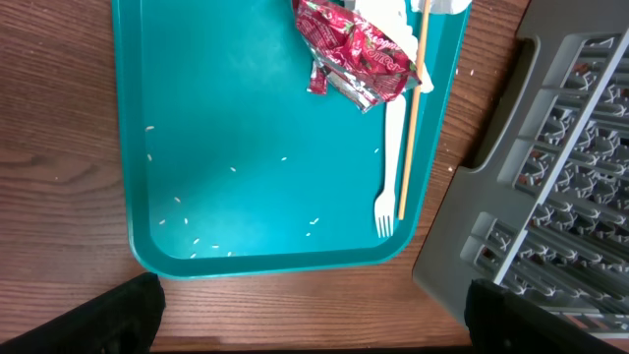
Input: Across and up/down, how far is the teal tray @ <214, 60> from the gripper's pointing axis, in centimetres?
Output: Go 8.4 centimetres to the left and 4.3 centimetres up.
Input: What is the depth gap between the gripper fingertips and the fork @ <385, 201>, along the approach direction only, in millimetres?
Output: That'd be 242 millimetres.
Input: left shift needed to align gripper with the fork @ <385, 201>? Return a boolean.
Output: False
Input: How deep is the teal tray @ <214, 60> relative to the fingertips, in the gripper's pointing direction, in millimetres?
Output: Approximately 209 millimetres.
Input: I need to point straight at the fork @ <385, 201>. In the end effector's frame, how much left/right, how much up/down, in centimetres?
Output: To line the gripper up with the fork @ <385, 201> in its own frame, it should move 7.9 centimetres to the right and 11.0 centimetres down.
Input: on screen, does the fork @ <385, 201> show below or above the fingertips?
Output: The fork @ <385, 201> appears above the fingertips in the image.
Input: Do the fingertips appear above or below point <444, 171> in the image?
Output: In the image, the fingertips are below point <444, 171>.
